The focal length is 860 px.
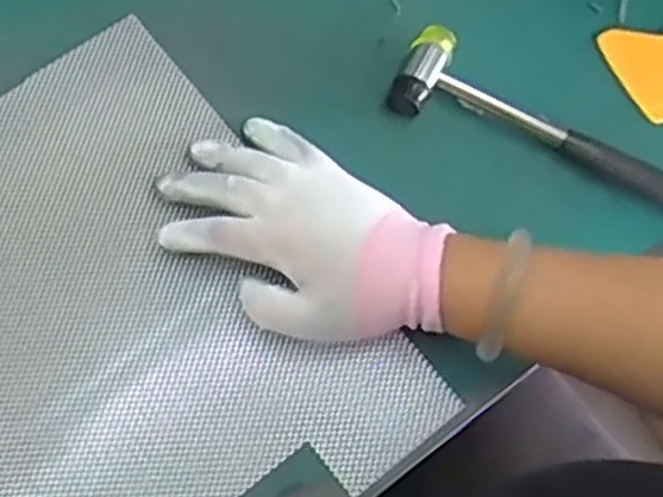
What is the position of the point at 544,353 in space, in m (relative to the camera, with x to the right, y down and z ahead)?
(0.112, 0.056, 0.492)

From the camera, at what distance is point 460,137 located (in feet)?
1.967

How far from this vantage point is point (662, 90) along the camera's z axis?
64.2cm

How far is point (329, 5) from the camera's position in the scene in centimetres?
60.0

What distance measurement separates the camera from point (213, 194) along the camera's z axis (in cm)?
50.8

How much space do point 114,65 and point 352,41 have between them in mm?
163

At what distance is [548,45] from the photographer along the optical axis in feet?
2.059

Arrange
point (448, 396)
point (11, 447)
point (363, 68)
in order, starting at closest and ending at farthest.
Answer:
point (11, 447)
point (448, 396)
point (363, 68)

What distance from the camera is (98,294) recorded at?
0.515 metres

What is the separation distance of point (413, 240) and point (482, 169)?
126 mm

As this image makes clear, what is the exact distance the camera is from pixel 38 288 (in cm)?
51.2

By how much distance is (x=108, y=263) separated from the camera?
0.520 m

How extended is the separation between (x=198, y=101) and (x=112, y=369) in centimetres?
18.3

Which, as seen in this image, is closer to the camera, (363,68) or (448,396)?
(448,396)

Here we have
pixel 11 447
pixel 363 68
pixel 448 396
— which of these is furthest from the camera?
pixel 363 68

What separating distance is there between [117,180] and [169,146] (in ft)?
0.133

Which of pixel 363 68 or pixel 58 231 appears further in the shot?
pixel 363 68

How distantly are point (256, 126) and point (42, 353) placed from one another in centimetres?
19.7

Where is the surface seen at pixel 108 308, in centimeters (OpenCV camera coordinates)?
(-13.7, 3.7, 51.4)

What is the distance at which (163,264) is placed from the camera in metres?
0.519

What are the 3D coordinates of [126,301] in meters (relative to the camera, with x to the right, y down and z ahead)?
(-0.127, 0.033, 0.516)

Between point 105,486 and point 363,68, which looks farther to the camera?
point 363,68
